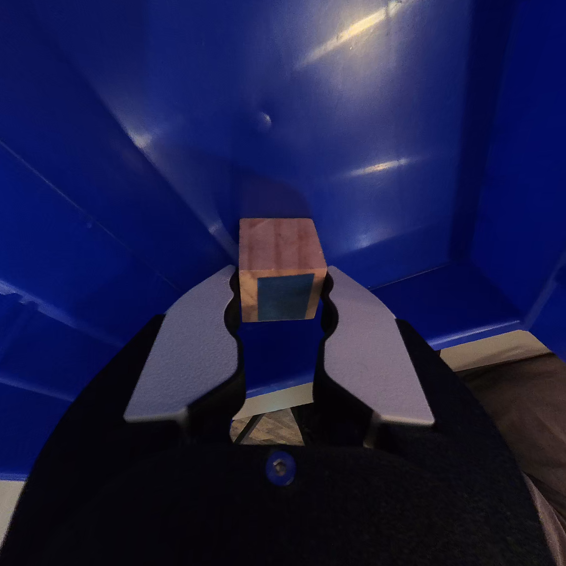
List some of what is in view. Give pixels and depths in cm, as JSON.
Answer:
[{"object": "blue bin", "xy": [410, 108], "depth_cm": 10.6}, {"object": "cube", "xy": [281, 272], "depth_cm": 11.3}]

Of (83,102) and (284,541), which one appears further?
(83,102)

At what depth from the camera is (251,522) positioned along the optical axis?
42mm

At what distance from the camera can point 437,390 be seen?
0.225 feet

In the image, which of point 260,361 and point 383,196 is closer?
point 383,196

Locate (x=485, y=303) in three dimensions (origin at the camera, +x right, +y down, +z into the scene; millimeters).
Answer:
(120, 13, 155)

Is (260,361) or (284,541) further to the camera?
(260,361)

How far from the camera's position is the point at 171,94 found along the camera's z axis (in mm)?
94

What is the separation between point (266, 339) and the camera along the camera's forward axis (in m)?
0.198

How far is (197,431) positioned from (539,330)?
177 millimetres

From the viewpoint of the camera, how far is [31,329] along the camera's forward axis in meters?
0.094

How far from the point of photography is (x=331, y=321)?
0.098 metres

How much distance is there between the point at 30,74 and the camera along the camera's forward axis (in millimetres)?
86

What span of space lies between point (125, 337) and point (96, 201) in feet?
0.214

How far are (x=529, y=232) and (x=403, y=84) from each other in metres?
0.088

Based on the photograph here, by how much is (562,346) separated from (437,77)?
14.0cm

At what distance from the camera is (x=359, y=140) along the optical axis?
0.373ft

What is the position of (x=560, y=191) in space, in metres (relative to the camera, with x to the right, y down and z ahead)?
(0.104, -0.034, 0.099)
